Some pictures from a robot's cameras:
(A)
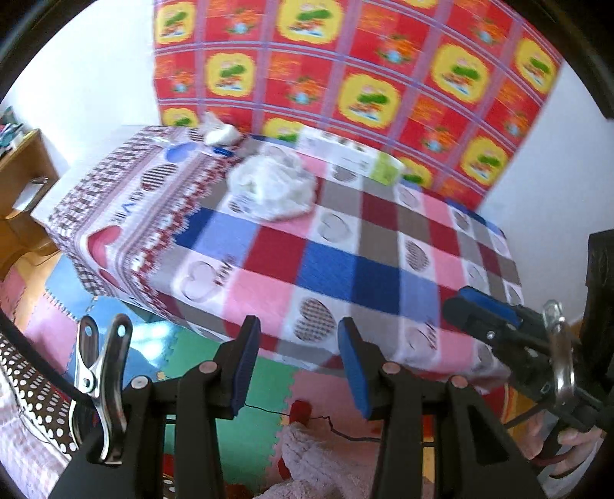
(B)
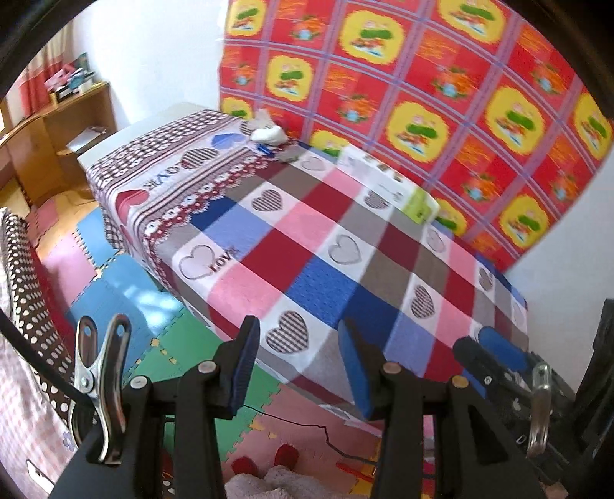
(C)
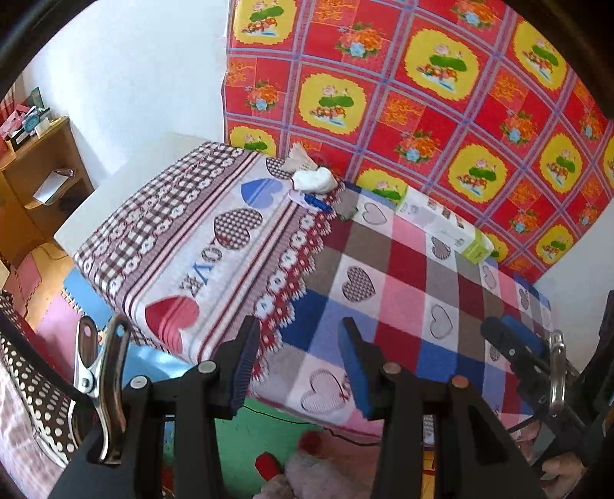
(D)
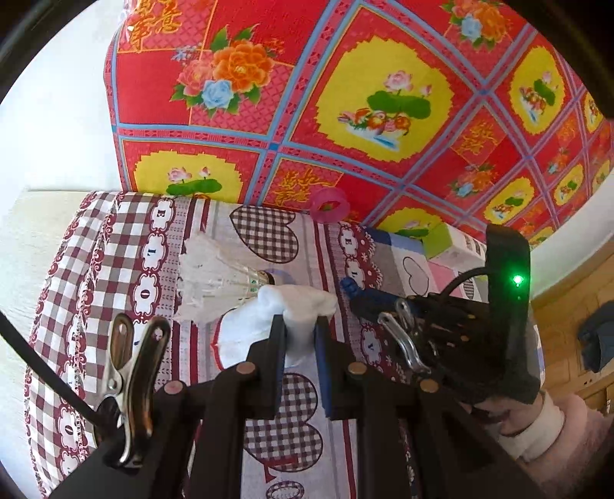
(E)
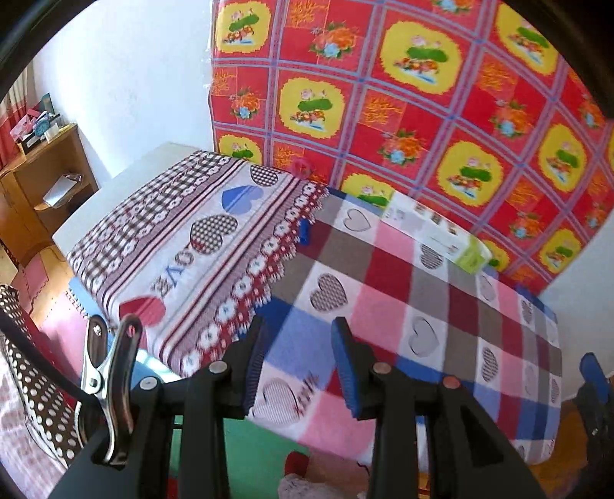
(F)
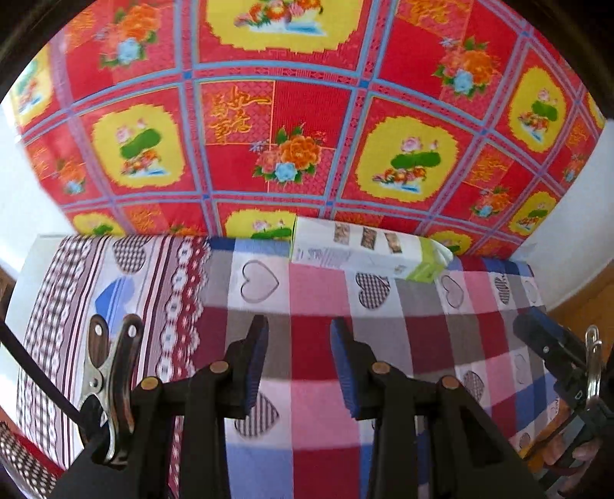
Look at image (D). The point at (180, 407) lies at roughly 6 centimeters from the camera.
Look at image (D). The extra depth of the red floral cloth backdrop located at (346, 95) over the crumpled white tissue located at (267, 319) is 3 centimeters.
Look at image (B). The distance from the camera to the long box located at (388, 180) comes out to 41 centimeters.
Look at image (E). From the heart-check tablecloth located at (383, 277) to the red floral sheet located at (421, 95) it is 29 centimeters.
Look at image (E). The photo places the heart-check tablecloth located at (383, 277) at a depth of 33 centimeters.
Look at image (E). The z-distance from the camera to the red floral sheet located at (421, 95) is 25 centimeters.
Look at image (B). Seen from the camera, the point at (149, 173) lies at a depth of 37 centimeters.
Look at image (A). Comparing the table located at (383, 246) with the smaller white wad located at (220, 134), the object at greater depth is the smaller white wad.
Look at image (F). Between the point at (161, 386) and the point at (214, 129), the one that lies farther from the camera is the point at (214, 129).
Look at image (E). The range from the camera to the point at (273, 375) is 24 centimeters.
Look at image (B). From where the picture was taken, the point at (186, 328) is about 94 centimeters away.
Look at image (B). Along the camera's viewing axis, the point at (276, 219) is 36 centimeters out.
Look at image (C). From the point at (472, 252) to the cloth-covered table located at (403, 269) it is 18 centimeters.
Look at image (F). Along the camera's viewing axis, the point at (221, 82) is 15 centimeters out.
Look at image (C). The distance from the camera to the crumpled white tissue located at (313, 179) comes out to 39 centimeters.
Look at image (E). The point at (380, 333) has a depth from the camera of 28 centimeters.
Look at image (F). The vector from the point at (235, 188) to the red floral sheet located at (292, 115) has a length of 11 centimeters.
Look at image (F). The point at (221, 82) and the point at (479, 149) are 28 centimeters apart.
